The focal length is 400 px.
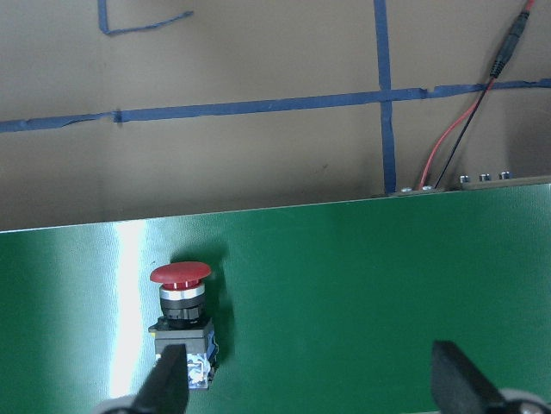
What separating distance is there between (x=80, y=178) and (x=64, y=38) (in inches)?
4.97

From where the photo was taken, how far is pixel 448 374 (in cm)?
12.9

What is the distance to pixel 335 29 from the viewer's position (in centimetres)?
34.8

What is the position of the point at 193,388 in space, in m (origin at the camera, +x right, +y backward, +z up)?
(-0.056, -0.265, -0.120)

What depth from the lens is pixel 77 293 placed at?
11.18 inches

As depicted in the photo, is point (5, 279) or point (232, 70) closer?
point (5, 279)

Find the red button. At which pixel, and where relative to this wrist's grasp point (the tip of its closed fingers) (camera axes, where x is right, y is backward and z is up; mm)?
[180,318], offset (-76, -107, -17)

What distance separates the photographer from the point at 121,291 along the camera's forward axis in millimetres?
283

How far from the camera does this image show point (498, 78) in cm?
34.2

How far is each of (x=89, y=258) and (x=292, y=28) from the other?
0.250 metres

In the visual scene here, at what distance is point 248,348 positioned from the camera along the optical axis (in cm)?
28.0

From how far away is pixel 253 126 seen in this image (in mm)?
351

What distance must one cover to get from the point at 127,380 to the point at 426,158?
0.960 feet

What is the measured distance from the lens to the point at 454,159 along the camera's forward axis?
1.127 feet

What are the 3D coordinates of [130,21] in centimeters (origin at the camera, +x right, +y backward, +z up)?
(-13.0, -35.5, 16.4)

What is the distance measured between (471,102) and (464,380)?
28.8 cm

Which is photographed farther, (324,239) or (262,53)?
(262,53)
